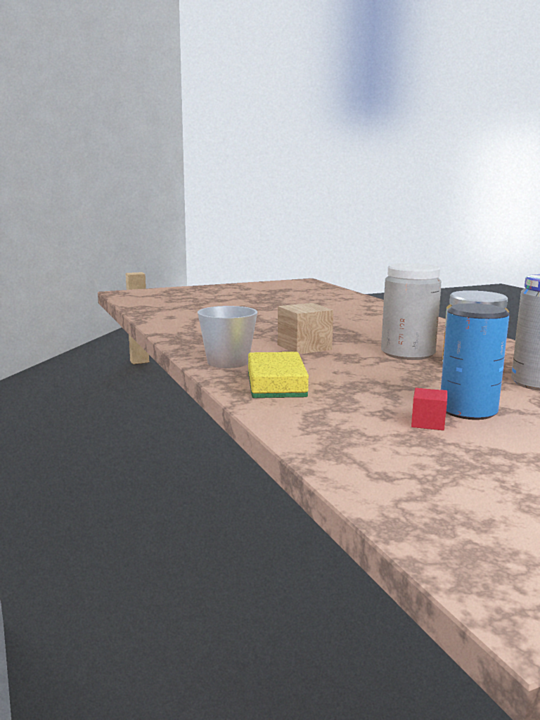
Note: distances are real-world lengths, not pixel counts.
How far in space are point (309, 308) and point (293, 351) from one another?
0.239 ft

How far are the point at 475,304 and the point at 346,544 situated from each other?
1.157 feet

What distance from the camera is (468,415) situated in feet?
2.38

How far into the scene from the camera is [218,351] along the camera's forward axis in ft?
2.97

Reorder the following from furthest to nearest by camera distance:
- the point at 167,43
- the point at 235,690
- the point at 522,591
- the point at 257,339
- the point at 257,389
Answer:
the point at 167,43 > the point at 235,690 > the point at 257,339 > the point at 257,389 > the point at 522,591

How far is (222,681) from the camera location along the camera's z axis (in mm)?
1438

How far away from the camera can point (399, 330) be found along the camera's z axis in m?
0.95

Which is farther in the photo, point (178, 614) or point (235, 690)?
point (178, 614)

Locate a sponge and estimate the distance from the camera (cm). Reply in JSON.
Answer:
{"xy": [277, 375], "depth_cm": 78.8}

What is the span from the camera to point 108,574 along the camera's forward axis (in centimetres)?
181.6

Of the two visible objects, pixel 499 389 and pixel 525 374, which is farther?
pixel 525 374

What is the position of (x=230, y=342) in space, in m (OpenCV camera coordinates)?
(-0.055, -0.025, 0.897)

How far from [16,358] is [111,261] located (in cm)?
115.8

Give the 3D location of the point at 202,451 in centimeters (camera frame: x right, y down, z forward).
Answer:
(-27.2, 37.1, 262.3)

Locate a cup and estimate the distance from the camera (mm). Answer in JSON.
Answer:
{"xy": [227, 335], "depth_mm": 892}

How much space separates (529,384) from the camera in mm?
829

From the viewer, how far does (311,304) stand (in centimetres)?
103.6

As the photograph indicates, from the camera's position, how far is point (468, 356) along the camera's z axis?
2.321ft

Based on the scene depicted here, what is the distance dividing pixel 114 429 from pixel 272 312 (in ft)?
5.75
